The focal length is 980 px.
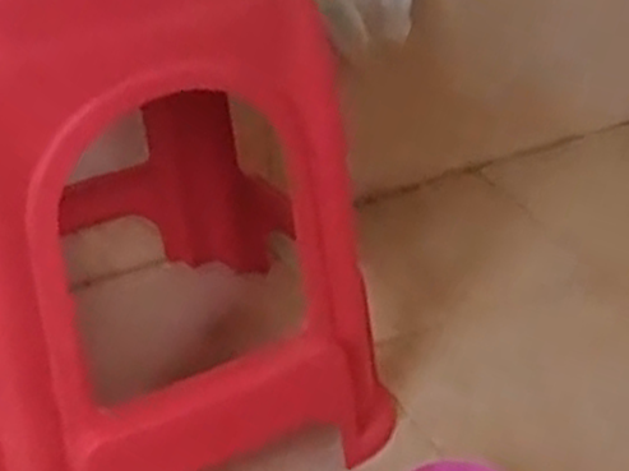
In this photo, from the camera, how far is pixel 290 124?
710 mm

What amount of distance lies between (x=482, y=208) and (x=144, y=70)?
2.192 ft

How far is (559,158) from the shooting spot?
1.347 m

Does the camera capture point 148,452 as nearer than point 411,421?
Yes

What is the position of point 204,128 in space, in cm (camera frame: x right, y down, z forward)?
(-11.4, -11.2, 101.8)

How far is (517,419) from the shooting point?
35.84 inches

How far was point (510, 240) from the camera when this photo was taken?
1144 millimetres

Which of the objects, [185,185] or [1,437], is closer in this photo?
[1,437]

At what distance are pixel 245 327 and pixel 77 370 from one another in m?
0.396

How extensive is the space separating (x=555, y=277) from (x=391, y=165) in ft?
0.907

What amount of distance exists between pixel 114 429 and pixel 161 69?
0.262 meters

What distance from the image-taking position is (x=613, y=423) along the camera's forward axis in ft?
2.972

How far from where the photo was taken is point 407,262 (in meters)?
1.077

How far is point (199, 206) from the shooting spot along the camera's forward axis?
1101 mm

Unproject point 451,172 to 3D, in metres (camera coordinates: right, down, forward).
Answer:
(0.177, -0.081, 1.292)

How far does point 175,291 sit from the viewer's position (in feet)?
3.498

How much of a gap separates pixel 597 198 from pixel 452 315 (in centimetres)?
36.6

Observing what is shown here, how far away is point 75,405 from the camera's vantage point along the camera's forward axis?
69.1 centimetres

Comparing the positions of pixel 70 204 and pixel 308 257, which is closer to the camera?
pixel 308 257

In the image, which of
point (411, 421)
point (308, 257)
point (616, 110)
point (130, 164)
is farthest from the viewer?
point (616, 110)

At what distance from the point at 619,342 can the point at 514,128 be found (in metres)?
0.477

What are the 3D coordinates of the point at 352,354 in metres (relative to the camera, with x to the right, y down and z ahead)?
(0.031, 0.098, 0.814)

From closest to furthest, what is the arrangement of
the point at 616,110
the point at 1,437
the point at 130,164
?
the point at 1,437 → the point at 130,164 → the point at 616,110
